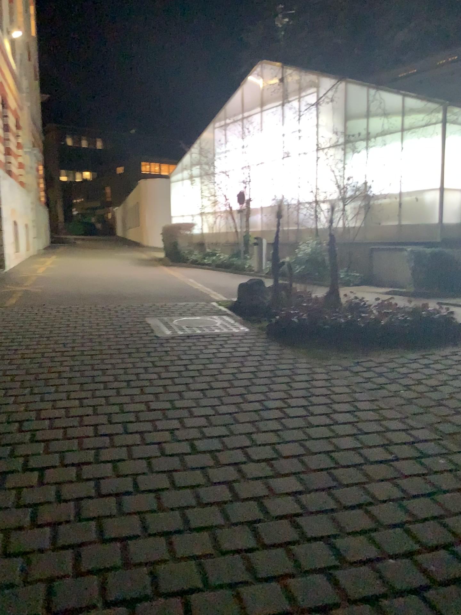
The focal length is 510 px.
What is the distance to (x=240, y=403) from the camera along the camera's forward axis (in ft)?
13.1

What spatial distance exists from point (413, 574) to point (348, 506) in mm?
507

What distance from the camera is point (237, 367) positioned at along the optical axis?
196 inches

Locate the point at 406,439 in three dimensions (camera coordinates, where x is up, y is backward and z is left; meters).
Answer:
(-0.91, -3.35, -1.16)

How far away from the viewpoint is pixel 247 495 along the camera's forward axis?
2.67m

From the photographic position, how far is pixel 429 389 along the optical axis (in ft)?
14.2

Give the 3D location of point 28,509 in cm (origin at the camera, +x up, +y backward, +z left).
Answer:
(-102, -248, 98)

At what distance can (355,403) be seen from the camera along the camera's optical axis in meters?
4.02

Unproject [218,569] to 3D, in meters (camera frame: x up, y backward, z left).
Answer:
(-1.10, -2.08, 0.05)

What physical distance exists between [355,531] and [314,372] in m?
2.53

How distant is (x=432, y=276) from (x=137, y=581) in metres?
3.74

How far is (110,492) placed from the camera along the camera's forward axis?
2.64 meters

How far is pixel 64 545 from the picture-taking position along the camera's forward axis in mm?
2211

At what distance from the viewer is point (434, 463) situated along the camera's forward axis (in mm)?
3020

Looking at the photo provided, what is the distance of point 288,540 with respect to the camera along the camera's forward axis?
7.52 feet

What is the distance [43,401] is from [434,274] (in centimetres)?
355

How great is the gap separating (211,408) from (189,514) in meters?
1.43
